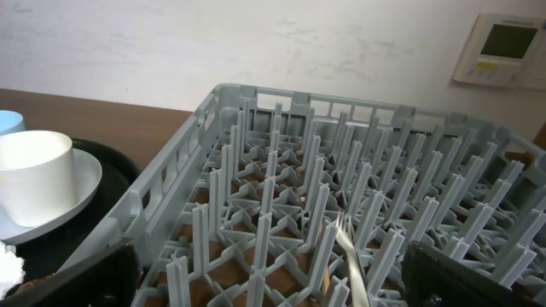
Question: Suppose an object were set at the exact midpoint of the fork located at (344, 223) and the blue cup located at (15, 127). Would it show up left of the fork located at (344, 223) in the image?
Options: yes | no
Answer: yes

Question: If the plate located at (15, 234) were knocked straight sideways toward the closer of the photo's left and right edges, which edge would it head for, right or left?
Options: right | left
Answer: left

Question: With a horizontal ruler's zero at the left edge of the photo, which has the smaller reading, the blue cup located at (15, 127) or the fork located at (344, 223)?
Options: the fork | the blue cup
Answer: the blue cup

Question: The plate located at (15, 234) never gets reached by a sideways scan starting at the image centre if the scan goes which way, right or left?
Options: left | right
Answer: right

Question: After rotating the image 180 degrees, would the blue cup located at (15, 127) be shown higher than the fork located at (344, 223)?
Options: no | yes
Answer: no

